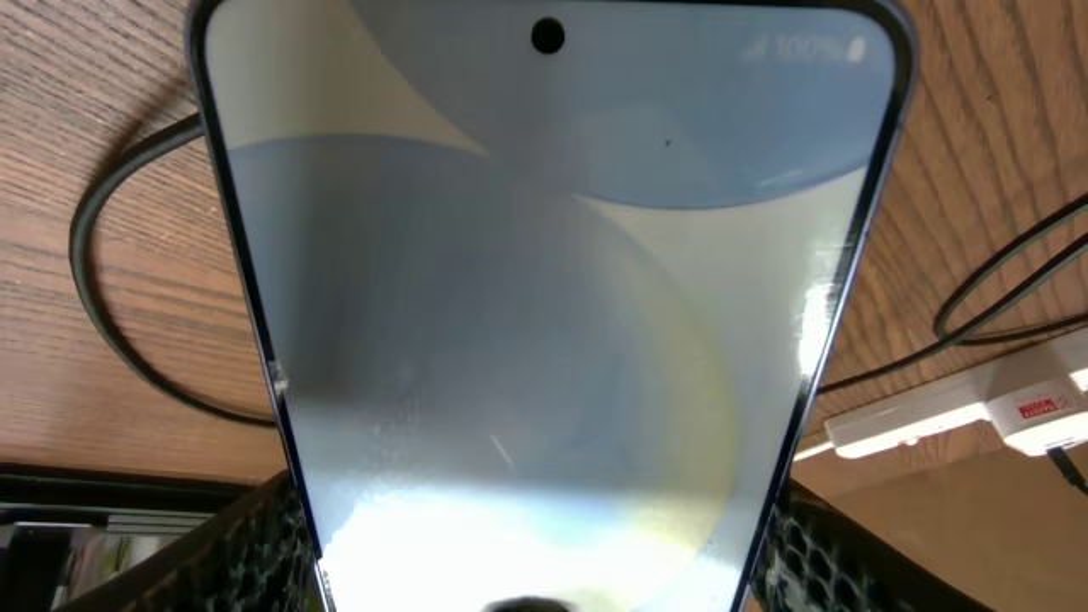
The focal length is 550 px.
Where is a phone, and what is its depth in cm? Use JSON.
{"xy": [549, 187], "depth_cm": 6.5}
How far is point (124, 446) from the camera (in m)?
0.278
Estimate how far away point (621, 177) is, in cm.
6.4
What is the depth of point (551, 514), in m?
0.087
